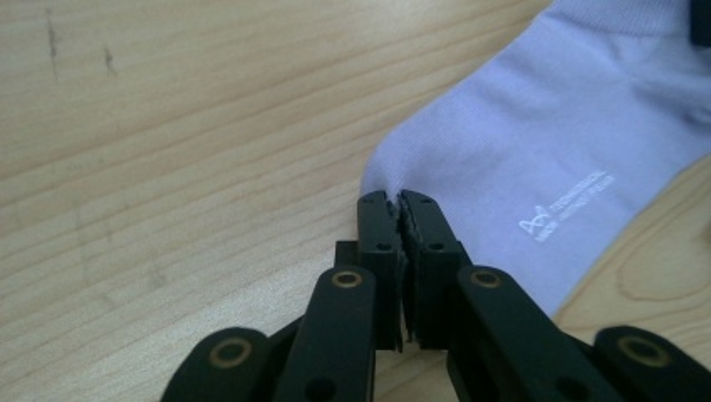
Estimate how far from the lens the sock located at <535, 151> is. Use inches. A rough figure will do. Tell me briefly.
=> Close to 5 in.
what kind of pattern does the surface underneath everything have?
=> it has a light wood grain with thin, slanting lines and a few dark marks.
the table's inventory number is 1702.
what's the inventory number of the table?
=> the table's inventory number is 1702.
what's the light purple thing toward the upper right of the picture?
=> it's a sock lying flat.
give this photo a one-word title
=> sock
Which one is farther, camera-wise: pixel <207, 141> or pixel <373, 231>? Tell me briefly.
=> Pixel <207, 141>, I'd say.
